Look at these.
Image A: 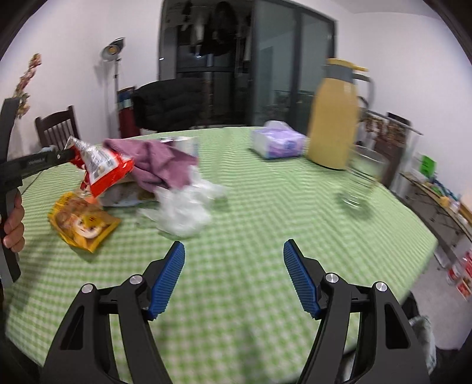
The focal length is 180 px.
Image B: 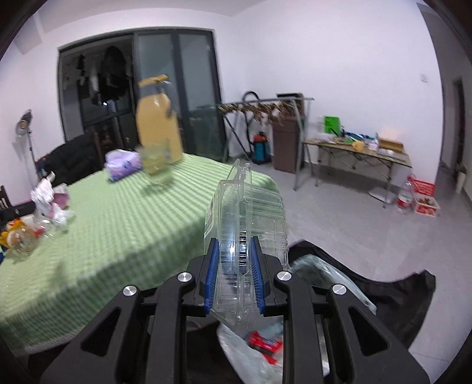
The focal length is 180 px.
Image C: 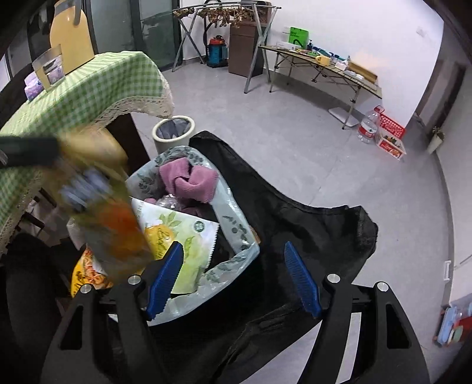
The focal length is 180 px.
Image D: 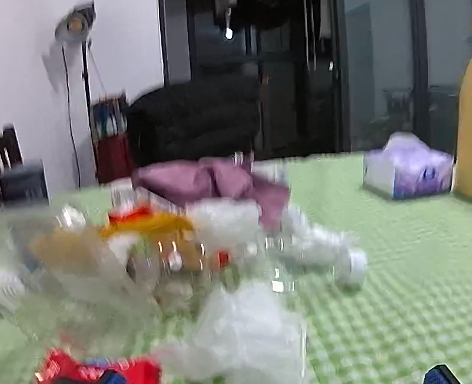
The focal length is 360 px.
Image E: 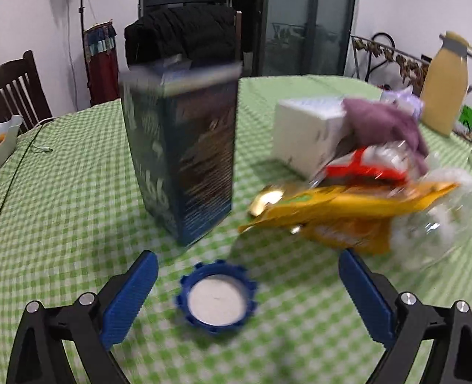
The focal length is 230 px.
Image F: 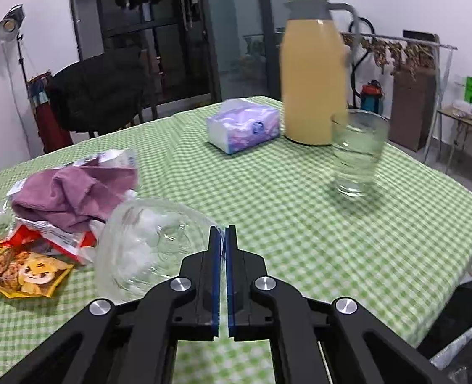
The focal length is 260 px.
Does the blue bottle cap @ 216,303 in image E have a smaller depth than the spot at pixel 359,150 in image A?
yes
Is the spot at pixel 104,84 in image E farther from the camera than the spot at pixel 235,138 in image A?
yes
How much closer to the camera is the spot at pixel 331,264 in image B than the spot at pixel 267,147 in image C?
71.0 cm
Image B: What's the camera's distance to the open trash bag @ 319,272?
32.4 cm
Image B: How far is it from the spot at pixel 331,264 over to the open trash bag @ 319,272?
13.5 cm
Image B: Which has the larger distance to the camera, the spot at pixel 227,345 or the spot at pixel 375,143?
the spot at pixel 375,143
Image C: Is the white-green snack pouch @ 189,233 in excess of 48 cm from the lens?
no
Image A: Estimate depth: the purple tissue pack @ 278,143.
43.7 cm
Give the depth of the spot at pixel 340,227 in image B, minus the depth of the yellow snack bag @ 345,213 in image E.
108.8 cm
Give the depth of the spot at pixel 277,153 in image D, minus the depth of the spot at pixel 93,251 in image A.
376.1 cm
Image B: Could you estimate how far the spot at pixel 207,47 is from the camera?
209.8 cm
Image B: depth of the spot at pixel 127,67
205.6 cm
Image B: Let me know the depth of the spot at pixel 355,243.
105.1 cm
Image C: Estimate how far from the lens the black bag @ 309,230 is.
26.7 cm
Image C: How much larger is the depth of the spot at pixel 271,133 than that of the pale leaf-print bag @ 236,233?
99.7 cm
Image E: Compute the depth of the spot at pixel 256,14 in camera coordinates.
159.1 cm
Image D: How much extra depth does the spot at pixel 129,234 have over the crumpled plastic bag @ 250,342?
12.3 cm
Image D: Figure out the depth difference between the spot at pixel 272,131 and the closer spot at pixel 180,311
361.7 cm
